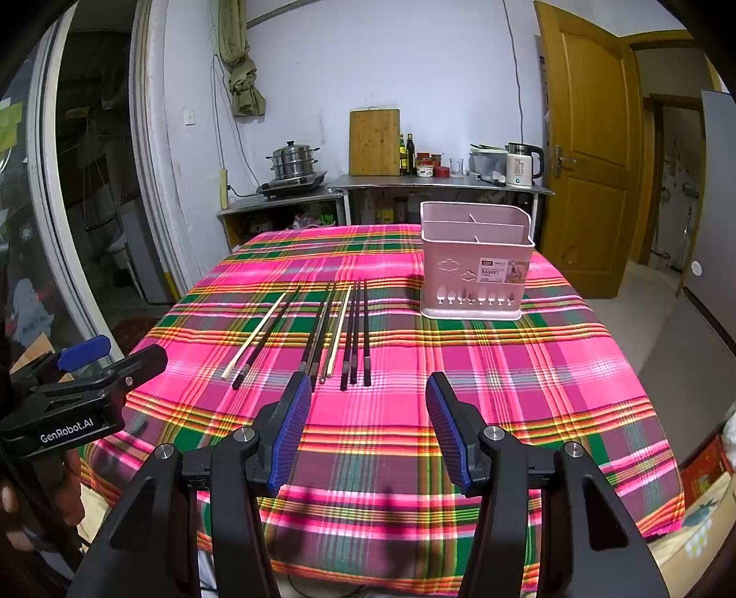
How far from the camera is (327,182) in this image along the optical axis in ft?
5.264

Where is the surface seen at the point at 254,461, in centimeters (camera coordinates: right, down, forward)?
(-3.2, 4.3, 6.7)

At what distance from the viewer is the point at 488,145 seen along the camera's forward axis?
1466 millimetres

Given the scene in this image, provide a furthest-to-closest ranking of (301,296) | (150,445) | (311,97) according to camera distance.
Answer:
(311,97)
(301,296)
(150,445)

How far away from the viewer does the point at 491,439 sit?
0.072 m

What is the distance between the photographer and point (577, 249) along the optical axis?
1.391 meters

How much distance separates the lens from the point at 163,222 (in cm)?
111.3

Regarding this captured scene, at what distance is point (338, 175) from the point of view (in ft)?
5.616

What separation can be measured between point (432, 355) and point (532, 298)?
21.5 centimetres

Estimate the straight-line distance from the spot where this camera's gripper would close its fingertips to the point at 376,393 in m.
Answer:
0.160

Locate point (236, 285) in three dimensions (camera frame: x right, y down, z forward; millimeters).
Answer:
(-255, -47, 517)

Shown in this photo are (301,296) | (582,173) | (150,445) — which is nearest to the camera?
(150,445)

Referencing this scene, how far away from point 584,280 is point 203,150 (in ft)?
8.139

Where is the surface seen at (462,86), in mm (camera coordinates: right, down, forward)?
(598, -1387, 1279)

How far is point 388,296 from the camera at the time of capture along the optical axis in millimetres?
434

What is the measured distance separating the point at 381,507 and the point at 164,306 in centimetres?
225.3

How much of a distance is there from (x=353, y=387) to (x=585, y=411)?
0.257 meters

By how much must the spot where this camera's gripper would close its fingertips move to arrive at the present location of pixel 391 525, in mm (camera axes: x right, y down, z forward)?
(18, 124, 36)

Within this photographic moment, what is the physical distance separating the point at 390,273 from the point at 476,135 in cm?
154.3

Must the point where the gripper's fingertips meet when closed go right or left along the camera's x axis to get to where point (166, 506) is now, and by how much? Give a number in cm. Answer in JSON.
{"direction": "left", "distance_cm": 5.0}

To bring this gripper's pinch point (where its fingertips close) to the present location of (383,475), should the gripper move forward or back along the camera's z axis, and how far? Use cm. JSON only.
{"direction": "forward", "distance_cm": 7.4}

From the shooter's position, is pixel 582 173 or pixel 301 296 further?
pixel 582 173

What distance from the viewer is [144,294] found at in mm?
1848

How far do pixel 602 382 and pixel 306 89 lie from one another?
201.2 cm

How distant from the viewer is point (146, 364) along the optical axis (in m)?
0.130

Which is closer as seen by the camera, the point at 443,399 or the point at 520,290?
the point at 443,399

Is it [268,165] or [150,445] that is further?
[268,165]
